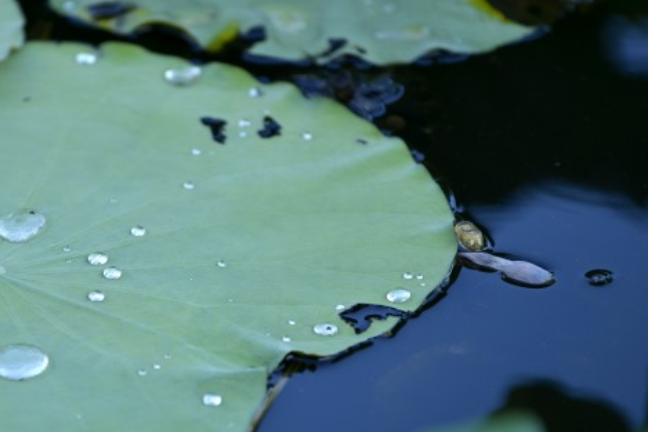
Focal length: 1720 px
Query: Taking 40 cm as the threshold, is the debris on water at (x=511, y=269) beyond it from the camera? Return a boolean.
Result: true
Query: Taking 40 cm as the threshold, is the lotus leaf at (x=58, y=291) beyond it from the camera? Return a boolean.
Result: true
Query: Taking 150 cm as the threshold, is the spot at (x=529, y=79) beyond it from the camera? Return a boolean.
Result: false
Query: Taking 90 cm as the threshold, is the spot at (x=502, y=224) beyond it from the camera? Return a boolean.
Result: false
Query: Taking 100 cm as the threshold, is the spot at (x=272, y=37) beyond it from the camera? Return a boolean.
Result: false
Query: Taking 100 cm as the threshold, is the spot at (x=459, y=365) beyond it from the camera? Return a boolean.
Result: false
